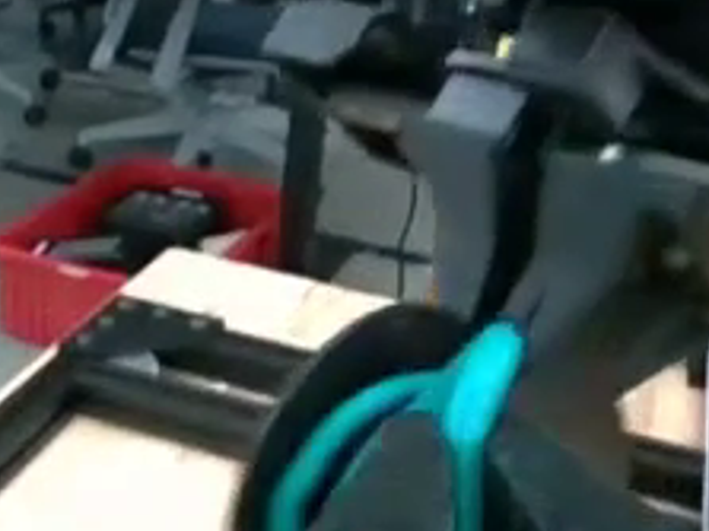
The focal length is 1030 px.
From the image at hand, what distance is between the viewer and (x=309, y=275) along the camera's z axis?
2.298m

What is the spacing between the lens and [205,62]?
106.17 inches

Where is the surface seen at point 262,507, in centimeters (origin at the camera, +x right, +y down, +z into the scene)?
(-1.5, 3.9, 16.5)

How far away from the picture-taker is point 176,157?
276.4cm

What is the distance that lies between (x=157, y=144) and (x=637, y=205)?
108.76 inches

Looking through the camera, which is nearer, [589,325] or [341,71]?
[589,325]

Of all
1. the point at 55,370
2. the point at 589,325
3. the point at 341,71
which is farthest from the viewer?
the point at 55,370

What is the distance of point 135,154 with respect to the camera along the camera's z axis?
285.6 centimetres

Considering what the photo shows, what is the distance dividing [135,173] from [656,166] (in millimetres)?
2253

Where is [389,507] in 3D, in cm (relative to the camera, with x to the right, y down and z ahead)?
(0.3, 1.9, 7.9)

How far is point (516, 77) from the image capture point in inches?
7.91

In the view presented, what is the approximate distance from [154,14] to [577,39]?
2.655 m

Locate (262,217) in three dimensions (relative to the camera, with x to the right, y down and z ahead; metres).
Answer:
(-0.206, -0.106, 2.297)

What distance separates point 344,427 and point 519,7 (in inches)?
3.70

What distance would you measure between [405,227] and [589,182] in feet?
8.106

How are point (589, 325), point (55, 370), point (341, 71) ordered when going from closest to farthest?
point (589, 325)
point (341, 71)
point (55, 370)

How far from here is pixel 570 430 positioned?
0.665 ft

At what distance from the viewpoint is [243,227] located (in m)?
2.301

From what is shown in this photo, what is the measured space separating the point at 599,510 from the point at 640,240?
112 millimetres

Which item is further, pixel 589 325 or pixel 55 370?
pixel 55 370

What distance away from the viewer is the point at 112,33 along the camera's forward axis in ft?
8.734

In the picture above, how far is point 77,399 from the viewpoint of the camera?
0.474 meters

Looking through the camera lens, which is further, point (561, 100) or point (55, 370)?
point (55, 370)
